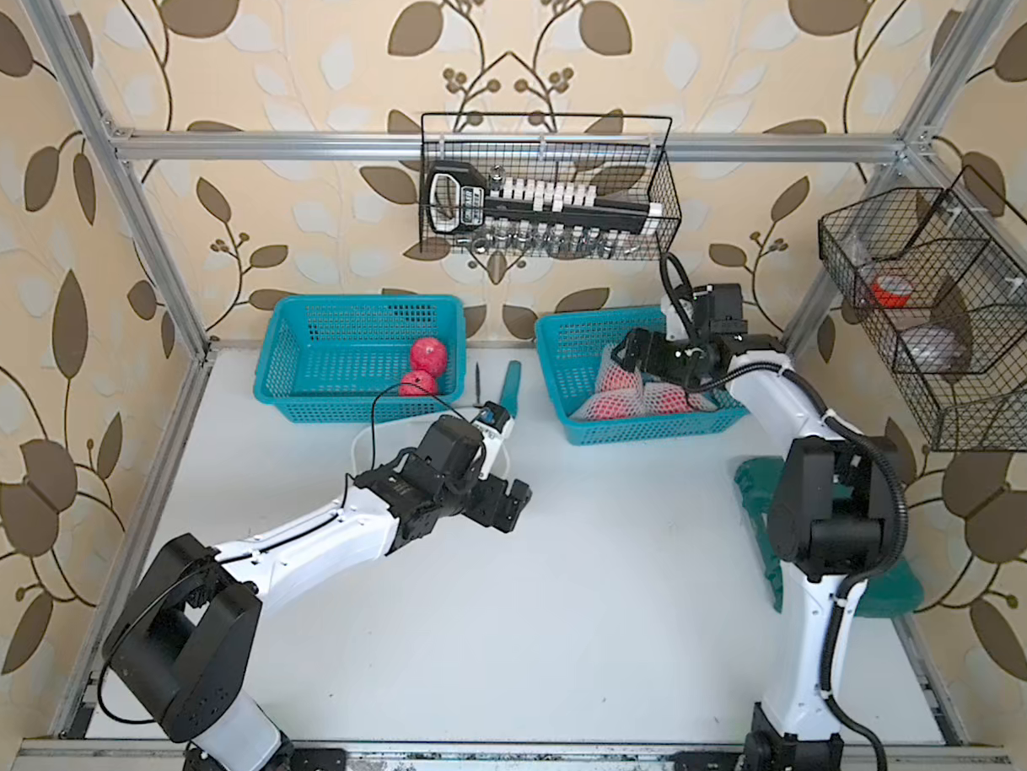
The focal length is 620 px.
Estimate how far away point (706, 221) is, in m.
1.052
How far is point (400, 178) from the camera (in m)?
0.993
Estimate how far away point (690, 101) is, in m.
0.898
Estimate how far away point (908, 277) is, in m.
0.898
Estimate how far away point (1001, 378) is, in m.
0.744
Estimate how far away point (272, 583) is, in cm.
48.1
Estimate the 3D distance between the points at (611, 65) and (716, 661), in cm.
83.7
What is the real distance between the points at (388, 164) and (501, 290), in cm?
31.2
